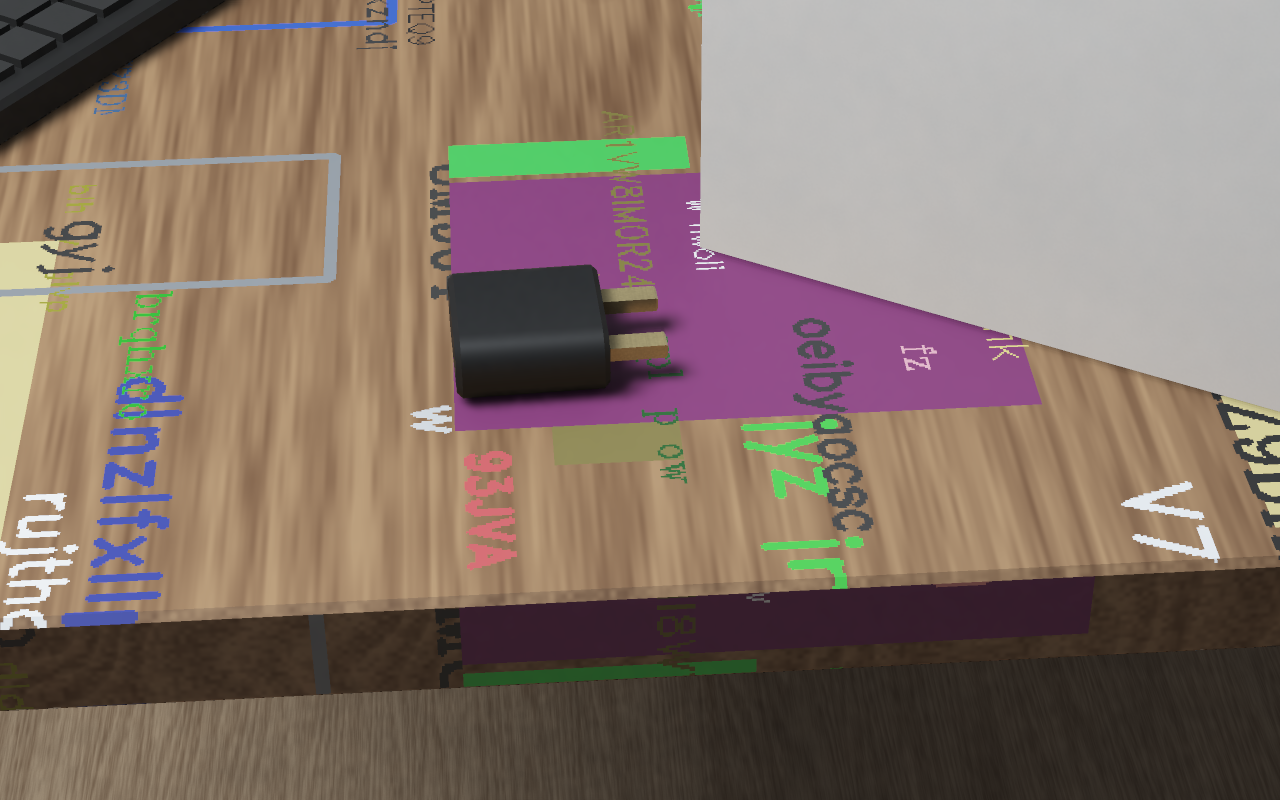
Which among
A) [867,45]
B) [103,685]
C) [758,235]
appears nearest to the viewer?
[103,685]

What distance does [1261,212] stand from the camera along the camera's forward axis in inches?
26.17

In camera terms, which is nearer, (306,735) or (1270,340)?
(1270,340)

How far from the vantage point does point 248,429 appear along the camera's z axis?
2.267 ft

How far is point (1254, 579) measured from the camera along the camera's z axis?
649 mm

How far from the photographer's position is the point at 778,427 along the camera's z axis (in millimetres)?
690

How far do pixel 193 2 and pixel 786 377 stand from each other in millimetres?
270

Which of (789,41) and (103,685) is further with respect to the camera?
(789,41)

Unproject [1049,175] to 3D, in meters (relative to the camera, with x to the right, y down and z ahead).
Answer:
(0.105, -0.058, 0.689)

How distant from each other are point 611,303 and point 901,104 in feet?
0.307

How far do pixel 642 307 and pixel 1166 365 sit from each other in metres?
0.139

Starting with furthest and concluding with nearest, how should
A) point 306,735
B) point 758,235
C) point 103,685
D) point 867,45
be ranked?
point 306,735
point 758,235
point 867,45
point 103,685

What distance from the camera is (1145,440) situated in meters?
0.685

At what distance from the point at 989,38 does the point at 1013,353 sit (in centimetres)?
8.9

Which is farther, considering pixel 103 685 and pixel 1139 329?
pixel 1139 329

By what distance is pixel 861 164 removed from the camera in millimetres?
716

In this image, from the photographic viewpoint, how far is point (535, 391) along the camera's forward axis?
27.49 inches

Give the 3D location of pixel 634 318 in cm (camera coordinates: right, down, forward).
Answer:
(-0.2, -2.2, 73.1)

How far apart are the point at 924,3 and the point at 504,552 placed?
0.176 meters

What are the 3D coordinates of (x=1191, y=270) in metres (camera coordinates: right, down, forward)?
(0.141, -0.033, 0.684)

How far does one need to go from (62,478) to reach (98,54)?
20.3cm

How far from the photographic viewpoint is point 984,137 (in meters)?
0.693

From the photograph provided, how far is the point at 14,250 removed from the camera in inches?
29.95
